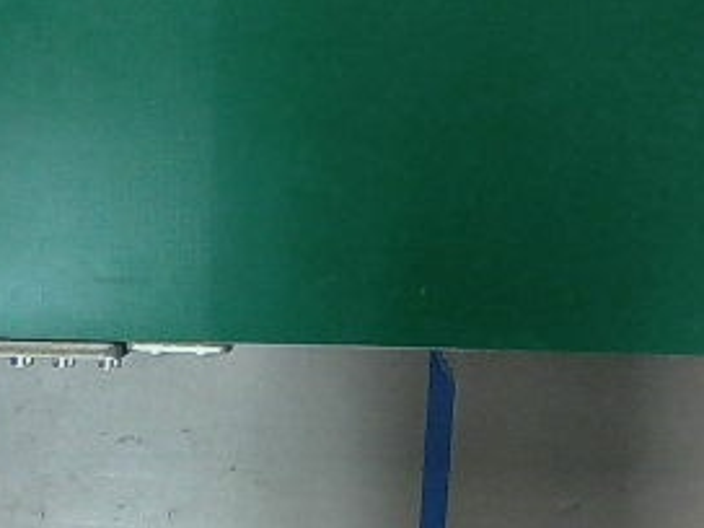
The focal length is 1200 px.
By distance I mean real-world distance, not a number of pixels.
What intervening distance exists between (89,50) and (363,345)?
0.411 ft

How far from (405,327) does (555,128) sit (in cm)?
7.8

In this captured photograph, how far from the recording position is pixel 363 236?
0.380 metres

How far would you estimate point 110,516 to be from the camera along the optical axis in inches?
17.86

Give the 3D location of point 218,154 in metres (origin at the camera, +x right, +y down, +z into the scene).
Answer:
(-0.042, -0.034, 0.378)

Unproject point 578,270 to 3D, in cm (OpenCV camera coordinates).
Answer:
(7.1, 0.2, 38.2)

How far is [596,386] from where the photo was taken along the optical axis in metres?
0.453

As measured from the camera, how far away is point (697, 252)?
383 mm

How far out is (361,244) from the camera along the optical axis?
380mm

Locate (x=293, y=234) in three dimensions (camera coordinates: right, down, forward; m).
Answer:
(-0.018, -0.009, 0.380)

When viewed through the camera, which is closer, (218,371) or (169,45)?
(169,45)

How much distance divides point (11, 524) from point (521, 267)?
0.221 meters

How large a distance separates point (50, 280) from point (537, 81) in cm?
16.5

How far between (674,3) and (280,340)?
16.0 centimetres

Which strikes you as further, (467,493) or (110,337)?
(467,493)

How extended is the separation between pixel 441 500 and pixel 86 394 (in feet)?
0.463

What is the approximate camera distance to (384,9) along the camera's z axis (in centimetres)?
37.7

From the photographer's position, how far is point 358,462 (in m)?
0.453

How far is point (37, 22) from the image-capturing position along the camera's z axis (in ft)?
1.226

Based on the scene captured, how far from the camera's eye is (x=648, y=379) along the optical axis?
1.486ft

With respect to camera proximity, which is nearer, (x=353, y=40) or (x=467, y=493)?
(x=353, y=40)
